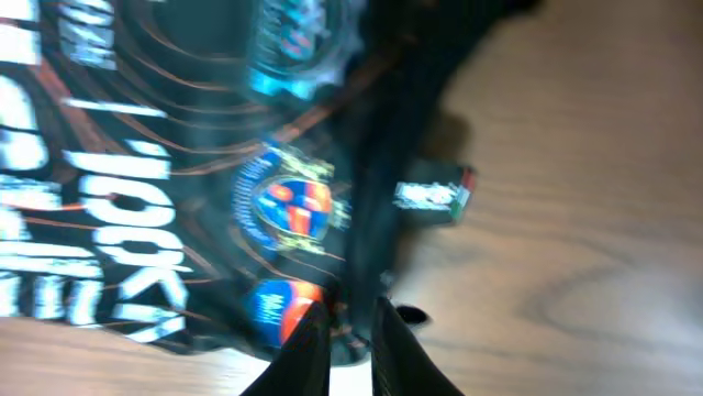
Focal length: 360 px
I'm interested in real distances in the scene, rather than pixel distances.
Calculate the distance from point (468, 310) to point (671, 87).
=> 145 mm.
The shirt near (144, 165) — depth?
=> 140 mm.
What's the spatial distance between point (59, 168) and the shirt near (144, 165)?
=> 33 mm.
Estimate the distance between the camera and point (59, 168).
=> 139 mm.
Depth reading at point (468, 310)?
=> 203 mm.
Report the depth value at point (561, 373).
=> 220 mm.
How far does the camera sit from point (477, 152)?
=> 170 mm.
